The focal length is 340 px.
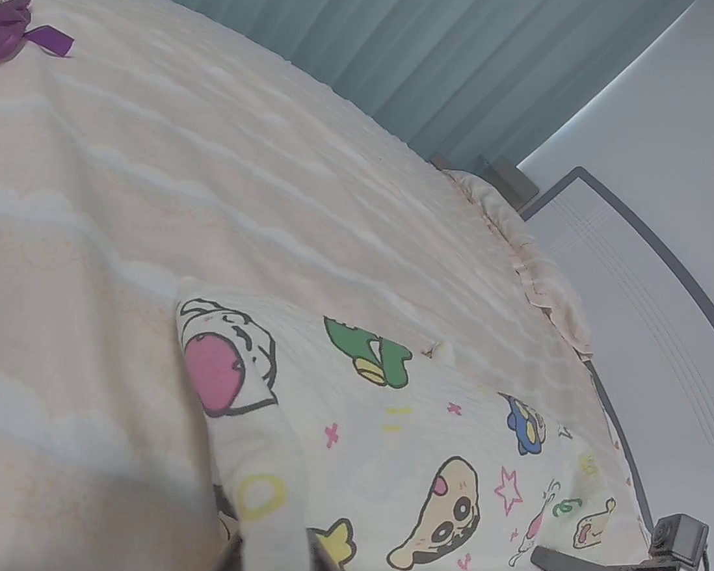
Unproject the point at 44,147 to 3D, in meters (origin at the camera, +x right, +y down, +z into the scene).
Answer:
(-0.147, -0.079, 0.120)

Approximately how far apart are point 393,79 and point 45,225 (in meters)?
1.510

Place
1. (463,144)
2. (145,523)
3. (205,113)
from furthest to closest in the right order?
(463,144) > (205,113) > (145,523)

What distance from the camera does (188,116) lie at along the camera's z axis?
0.245 metres

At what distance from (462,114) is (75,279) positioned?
1.728 m

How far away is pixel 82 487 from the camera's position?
2.28 inches

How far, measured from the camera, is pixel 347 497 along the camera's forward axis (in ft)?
0.292

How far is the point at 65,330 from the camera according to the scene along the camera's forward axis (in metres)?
0.081

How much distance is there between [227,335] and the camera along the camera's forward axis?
0.091 meters

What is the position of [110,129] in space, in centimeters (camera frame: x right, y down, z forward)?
(-14.5, -10.6, 17.0)

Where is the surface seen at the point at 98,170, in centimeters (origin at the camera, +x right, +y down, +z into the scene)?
(-12.7, -6.7, 14.0)

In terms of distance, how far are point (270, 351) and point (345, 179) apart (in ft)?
1.045

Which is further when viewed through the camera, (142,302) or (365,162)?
(365,162)

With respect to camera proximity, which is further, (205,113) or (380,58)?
(380,58)

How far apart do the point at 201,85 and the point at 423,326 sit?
1.073ft

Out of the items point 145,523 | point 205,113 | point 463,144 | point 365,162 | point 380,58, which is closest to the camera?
point 145,523

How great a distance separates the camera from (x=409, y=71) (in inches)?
52.26

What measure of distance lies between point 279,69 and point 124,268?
30.88 inches

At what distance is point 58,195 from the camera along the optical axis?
0.110 meters

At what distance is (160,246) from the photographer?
13.6 cm

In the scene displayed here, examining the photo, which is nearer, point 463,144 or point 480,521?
point 480,521

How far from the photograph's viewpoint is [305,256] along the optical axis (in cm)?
21.1

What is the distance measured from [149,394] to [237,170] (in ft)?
0.615
